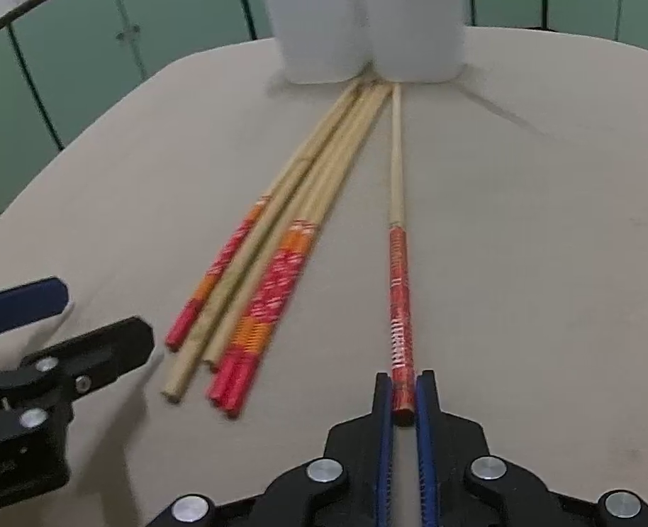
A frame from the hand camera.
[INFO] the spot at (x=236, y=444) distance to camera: 12 cm.
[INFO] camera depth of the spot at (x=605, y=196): 16 cm.
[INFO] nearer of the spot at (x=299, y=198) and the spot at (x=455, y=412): The spot at (x=455, y=412).
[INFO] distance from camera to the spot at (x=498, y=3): 159 cm.
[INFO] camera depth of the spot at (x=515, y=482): 7 cm.
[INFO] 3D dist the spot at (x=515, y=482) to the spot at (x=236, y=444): 9 cm.
